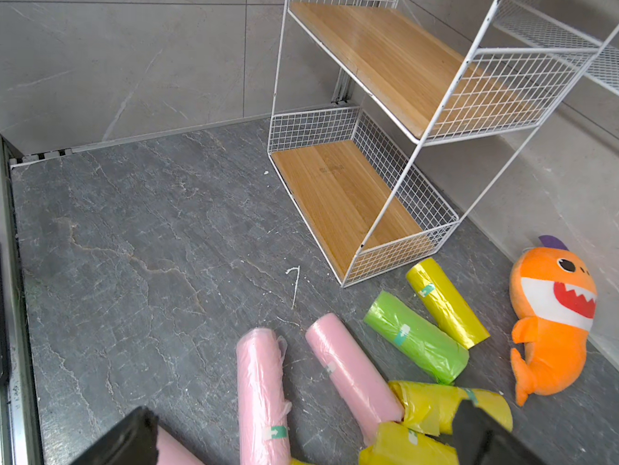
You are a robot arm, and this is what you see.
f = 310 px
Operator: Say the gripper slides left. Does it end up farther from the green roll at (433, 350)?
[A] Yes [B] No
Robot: [A] Yes
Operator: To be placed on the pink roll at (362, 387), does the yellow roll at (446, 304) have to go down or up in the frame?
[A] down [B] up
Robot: [A] down
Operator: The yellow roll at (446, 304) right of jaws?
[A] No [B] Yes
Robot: [B] Yes
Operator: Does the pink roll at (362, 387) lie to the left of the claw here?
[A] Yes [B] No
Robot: [B] No
